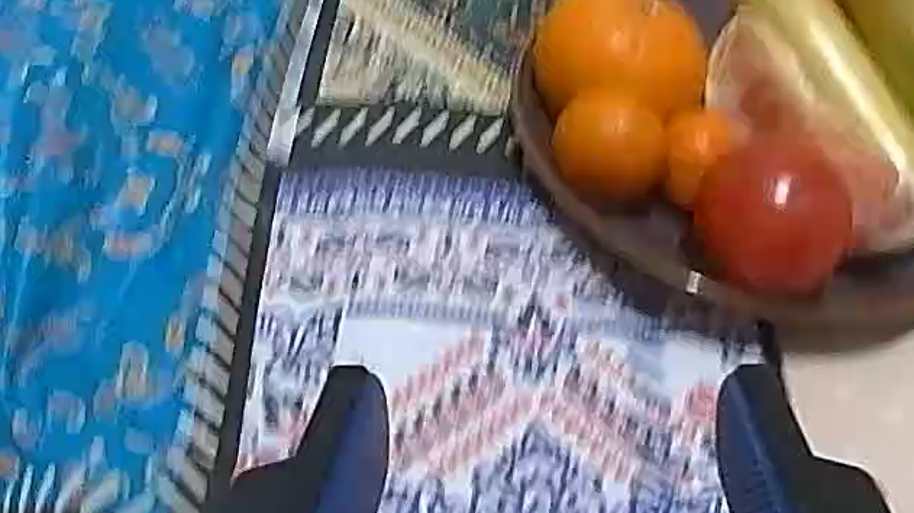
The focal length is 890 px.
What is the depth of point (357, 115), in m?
0.326
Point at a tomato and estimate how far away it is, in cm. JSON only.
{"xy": [775, 205], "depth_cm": 25.5}
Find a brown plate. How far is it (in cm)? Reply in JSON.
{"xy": [881, 290], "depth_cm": 28.5}
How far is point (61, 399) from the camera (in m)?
0.218
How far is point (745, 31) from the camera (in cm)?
31.9
